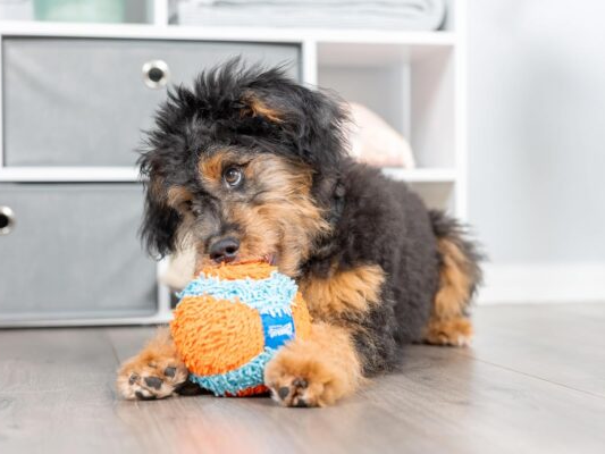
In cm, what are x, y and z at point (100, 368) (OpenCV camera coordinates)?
(-51, 36, 229)

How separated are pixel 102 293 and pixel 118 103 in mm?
663

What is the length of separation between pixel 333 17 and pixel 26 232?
4.37 ft

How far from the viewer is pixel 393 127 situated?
3898mm

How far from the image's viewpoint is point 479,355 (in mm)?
2437

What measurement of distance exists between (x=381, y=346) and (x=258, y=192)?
1.46 ft

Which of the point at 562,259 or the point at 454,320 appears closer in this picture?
the point at 454,320

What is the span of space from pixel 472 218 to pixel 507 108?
1.68ft

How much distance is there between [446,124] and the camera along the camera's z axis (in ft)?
11.4

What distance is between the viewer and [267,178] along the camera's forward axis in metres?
1.99

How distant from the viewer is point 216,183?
1978mm

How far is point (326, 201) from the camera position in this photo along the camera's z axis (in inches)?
82.0

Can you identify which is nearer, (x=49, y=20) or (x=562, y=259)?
(x=49, y=20)

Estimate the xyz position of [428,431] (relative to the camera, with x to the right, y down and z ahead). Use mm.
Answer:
(207, 337, 1493)

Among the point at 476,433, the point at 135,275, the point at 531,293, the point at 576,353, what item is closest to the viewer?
the point at 476,433

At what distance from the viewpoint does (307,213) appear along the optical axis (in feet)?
6.63

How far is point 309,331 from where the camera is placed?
1880 millimetres

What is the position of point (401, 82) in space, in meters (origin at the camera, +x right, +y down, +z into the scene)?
(0.42, -0.62, 3.88)

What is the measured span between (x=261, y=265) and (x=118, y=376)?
0.36 metres

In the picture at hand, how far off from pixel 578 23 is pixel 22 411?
3.18 metres

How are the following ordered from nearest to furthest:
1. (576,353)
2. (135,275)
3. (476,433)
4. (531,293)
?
(476,433) → (576,353) → (135,275) → (531,293)

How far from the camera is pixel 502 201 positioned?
4.02 m

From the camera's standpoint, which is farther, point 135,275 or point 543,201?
point 543,201
